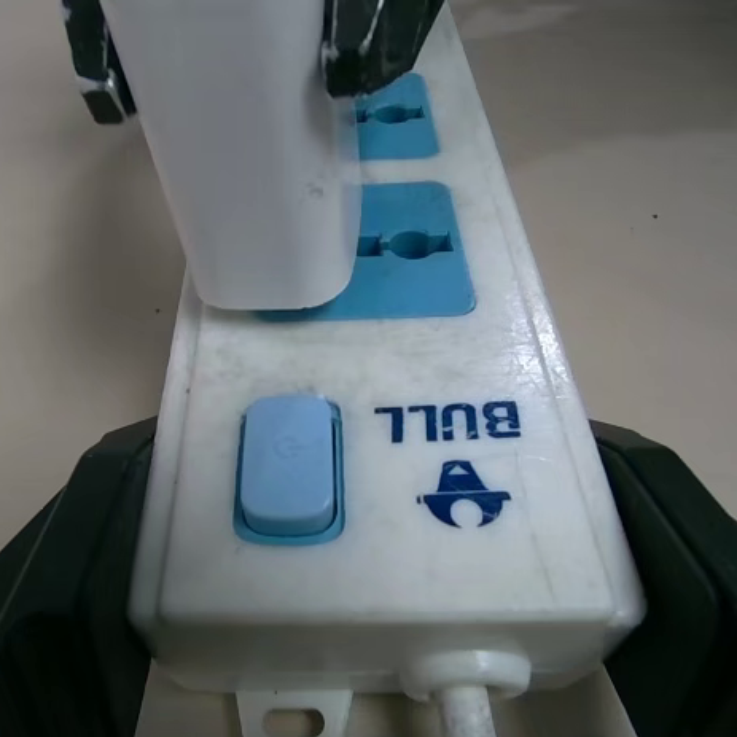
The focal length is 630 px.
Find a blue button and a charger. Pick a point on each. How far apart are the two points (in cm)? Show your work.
Blue button: pixel (287, 470), depth ≈ 7.3 cm
Charger: pixel (242, 159), depth ≈ 6.8 cm
Difference across the image ≈ 3.5 cm
Depth difference = 7.3 - 6.8 = 0.5 cm
Distance = √(difference across the image² + depth difference²) = √(3.5² + 0.5²) = 3.5 cm
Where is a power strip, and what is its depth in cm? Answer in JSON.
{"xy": [378, 444], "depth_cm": 7.8}
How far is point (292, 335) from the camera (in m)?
0.089
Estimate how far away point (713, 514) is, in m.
0.067
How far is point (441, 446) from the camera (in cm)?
7.7
